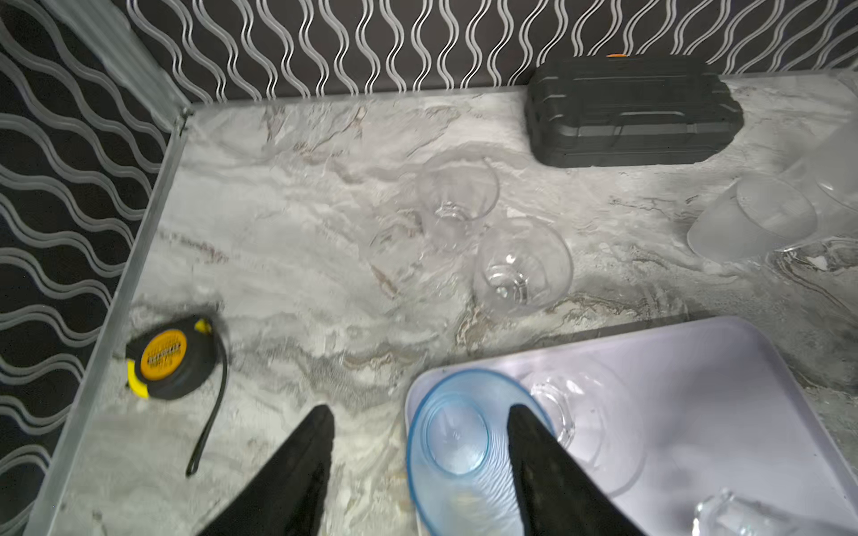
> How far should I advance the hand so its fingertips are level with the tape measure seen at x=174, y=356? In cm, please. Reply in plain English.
The forward offset of the tape measure seen at x=174, y=356 from the gripper's fingertips along the tool axis is 14.9 cm.
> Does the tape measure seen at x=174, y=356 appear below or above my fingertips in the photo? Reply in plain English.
In the photo, the tape measure seen at x=174, y=356 is above the fingertips.
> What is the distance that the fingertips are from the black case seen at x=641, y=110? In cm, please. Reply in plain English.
Right now, the black case seen at x=641, y=110 is 44.3 cm from the gripper tips.
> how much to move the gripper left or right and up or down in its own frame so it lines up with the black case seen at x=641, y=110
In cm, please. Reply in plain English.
In the gripper frame, pointing the fingers straight at the black case seen at x=641, y=110 calls for a shift of 27.2 cm to the right and 6.7 cm up.
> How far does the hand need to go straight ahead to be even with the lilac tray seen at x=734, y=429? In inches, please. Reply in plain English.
Depth-wise, along the approach, the lilac tray seen at x=734, y=429 lies in front of the fingers by 4.7 in.
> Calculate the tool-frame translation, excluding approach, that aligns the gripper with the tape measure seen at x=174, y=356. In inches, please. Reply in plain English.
The alignment correction needed for the tape measure seen at x=174, y=356 in the gripper's frame is 9.2 in to the left and 4.8 in down.
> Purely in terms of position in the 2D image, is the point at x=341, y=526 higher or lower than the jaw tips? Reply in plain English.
In the 2D image, the point at x=341, y=526 appears lower than the jaw tips.
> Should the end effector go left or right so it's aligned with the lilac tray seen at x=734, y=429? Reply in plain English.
In the photo, the lilac tray seen at x=734, y=429 is found to the right of the gripper.
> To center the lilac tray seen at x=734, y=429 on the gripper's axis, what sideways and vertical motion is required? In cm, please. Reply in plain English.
Aligning the claw with the lilac tray seen at x=734, y=429 in the gripper's frame takes 29.4 cm to the right and 17.9 cm down.
